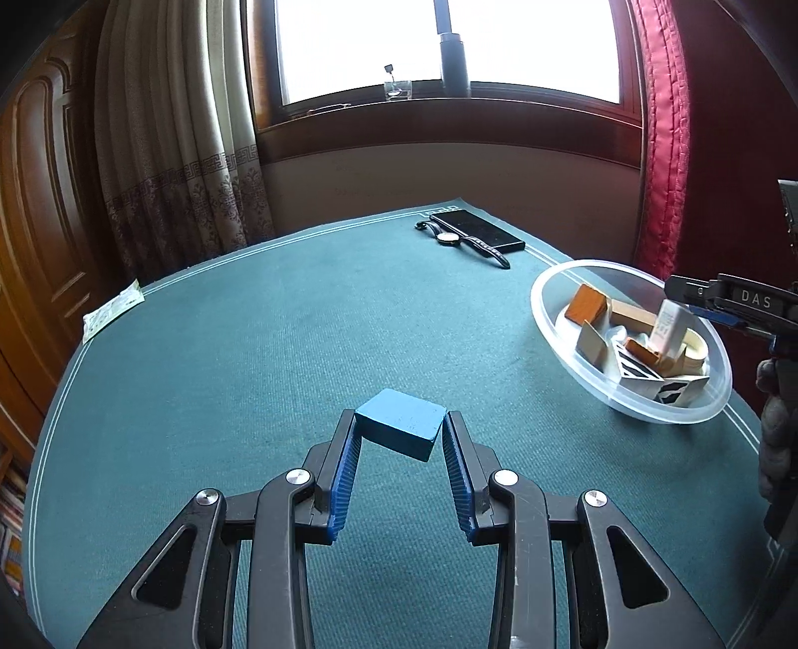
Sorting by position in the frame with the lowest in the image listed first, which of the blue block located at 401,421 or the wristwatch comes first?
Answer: The blue block
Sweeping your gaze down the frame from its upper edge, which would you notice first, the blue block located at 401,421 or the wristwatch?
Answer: The wristwatch
